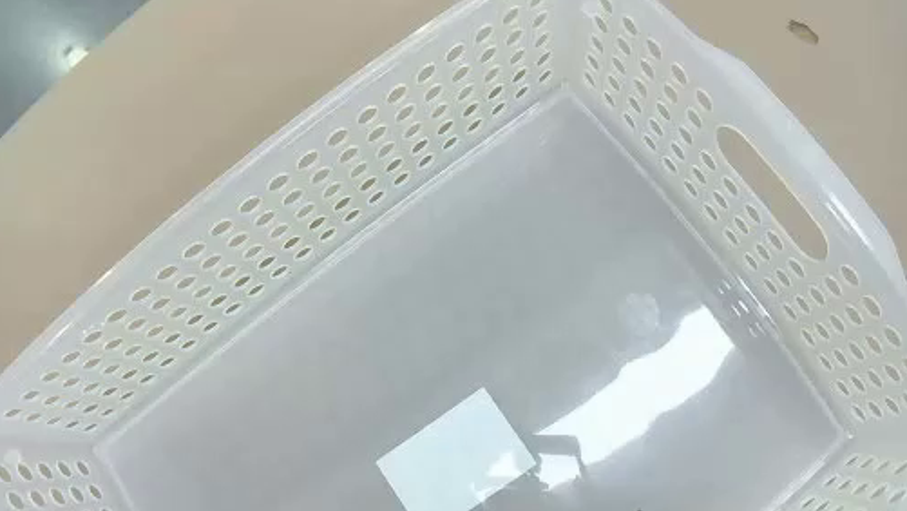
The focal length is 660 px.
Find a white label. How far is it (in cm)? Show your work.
Pixel: (455, 462)
Opposite edges: (400, 500), (510, 426)
Size in the image = sqrt((510 - 400)^2 + (500 - 426)^2) = 133 px
Physical size: about 5.0 cm
Distance from the camera = focal length * physical size / size in the image = 660 * 5.0 / 133 = 24.8 cm
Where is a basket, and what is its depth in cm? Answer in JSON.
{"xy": [390, 140], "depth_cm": 22.0}
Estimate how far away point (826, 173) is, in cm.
16.7
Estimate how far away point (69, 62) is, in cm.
127.2
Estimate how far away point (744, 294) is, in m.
0.245
